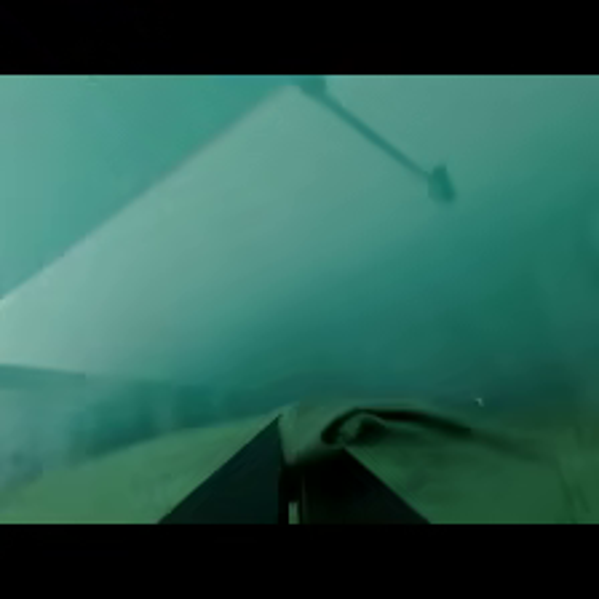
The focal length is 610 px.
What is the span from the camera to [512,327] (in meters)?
0.319

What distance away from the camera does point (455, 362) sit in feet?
1.094

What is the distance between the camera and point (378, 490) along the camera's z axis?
0.140m

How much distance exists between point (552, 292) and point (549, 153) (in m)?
0.073

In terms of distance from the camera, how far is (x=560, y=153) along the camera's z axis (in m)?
0.316

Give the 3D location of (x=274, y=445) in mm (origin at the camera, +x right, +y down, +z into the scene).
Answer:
(4, 31, 170)

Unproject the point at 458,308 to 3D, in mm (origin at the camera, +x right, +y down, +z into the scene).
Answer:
(109, -13, 337)

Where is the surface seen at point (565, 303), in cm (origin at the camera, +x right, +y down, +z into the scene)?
(15.2, -1.5, 30.5)

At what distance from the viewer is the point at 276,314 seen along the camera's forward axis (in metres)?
0.416

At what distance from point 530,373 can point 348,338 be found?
10.8 cm

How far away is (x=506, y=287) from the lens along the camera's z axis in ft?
1.059

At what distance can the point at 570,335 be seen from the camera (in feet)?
0.989

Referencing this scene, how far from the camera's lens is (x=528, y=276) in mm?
317

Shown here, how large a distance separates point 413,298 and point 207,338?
0.531ft

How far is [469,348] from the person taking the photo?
330mm

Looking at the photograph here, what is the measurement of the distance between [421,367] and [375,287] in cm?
5.8

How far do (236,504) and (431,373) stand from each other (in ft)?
0.755

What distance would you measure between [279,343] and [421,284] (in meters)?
0.104
